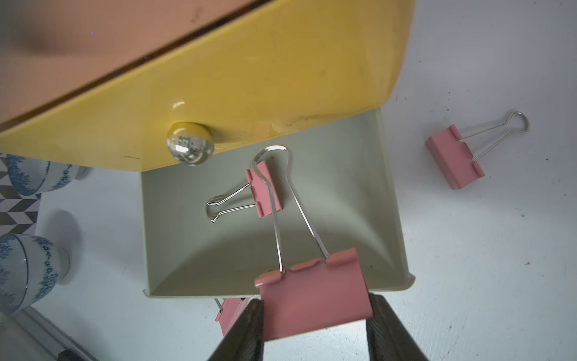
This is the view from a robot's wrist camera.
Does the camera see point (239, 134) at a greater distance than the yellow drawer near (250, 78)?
yes
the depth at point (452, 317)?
188 mm
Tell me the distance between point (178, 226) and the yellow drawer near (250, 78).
179 mm
